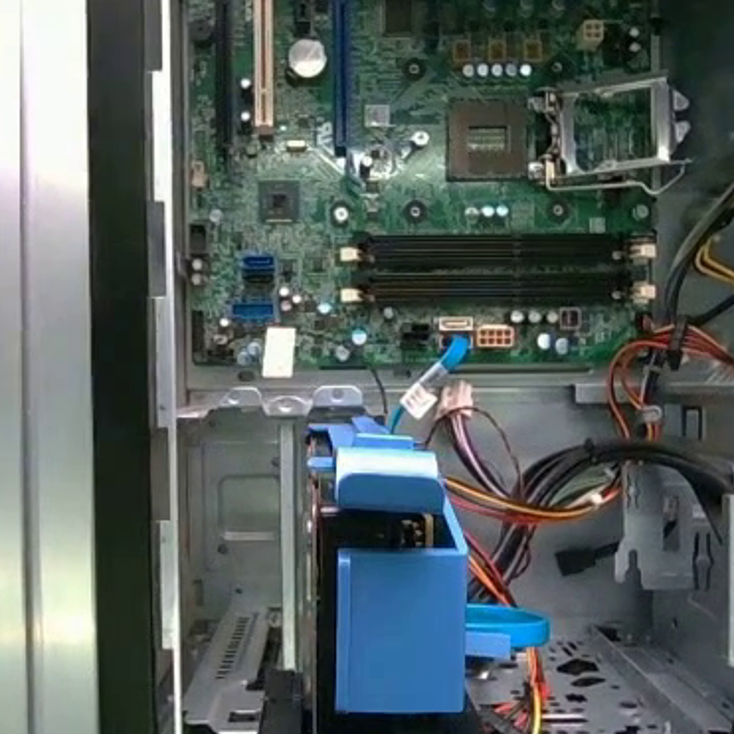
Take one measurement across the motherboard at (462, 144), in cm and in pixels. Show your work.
Real size ≈ 24.7 cm
Edges: (186, 144), (673, 144)
Size in the image = 673 - 186 = 487 px
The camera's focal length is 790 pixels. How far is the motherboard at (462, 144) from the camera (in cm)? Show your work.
Depth = focal length · real size / size in the image = 790 · 24.7 / 487 = 40.1 cm
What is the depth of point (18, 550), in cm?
43.9
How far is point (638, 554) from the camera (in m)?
0.372
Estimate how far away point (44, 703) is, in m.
0.441
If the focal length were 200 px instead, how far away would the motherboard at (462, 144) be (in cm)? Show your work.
Depth = focal length · real size / size in the image = 200 · 24.7 / 487 = 10.1 cm
